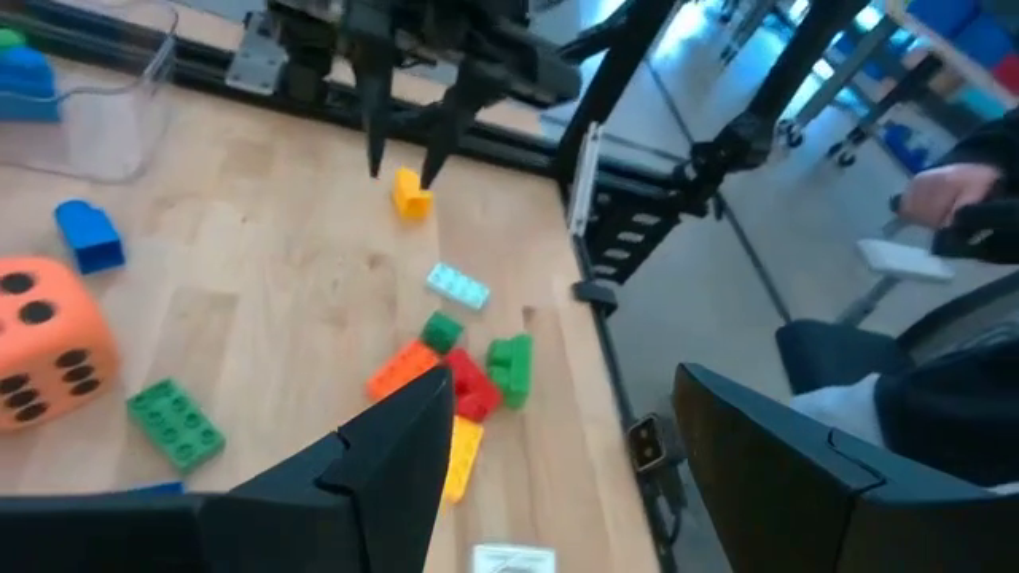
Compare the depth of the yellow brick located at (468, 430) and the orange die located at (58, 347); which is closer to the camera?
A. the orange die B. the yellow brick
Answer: A.
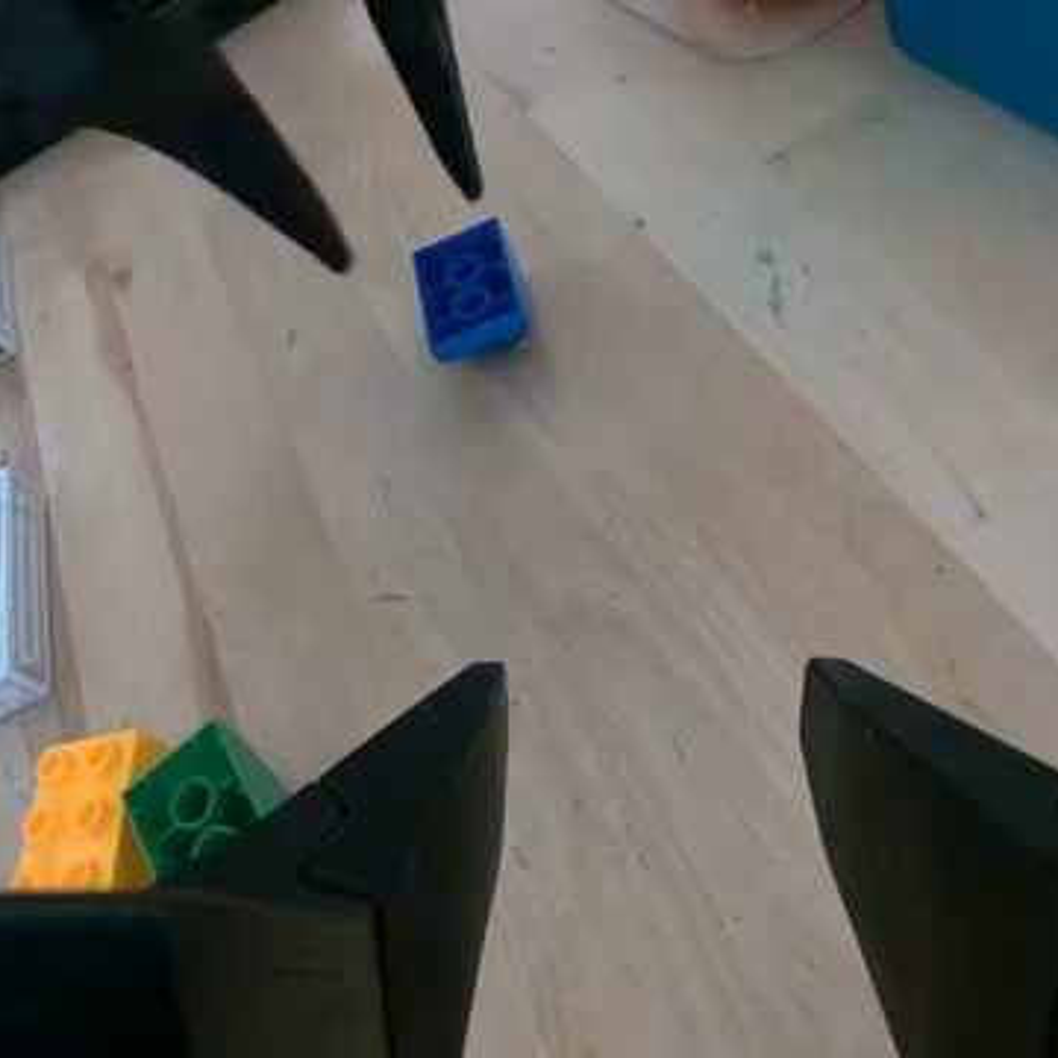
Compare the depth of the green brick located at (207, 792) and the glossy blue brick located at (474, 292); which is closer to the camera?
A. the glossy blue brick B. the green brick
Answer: B.
